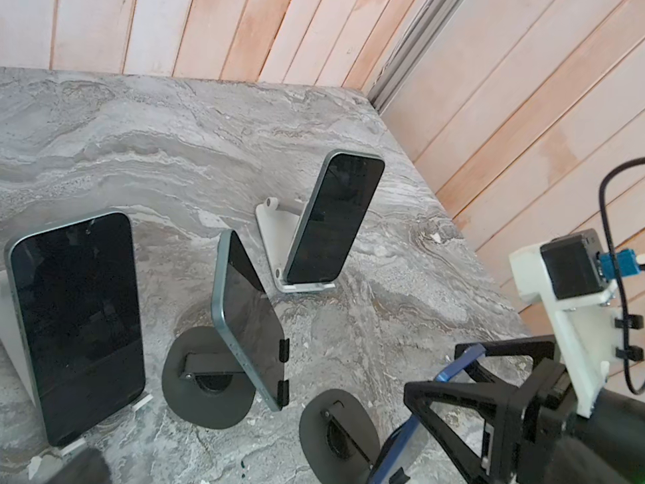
### To narrow the gripper's gap from the white stand seen at [0, 319], is a move to the left or to the right needed?
Left.

### is the gripper right of the teal-edged phone seen at [76, 328]?
Yes.

### After the gripper moves 0.3 m in its pointing direction, are the fingertips beyond the point level with the teal-edged phone seen at [76, 328]?
Yes.

